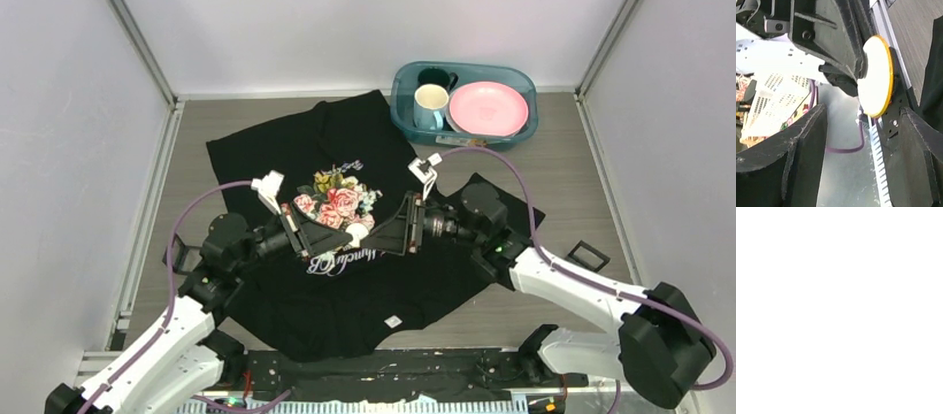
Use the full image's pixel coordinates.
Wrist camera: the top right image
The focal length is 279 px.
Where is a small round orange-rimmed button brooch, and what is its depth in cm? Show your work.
Location: (876, 86)
Opposite edges: (875, 35), (875, 117)
Size in pixels = 117 - 35 = 82 px
Physical size ≈ 4.2 cm
Distance = focal length × physical size / size in pixels = 279 × 4.2 / 82 = 14.3 cm
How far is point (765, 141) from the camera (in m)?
0.093
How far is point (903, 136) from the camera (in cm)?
12.4
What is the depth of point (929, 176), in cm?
7.6
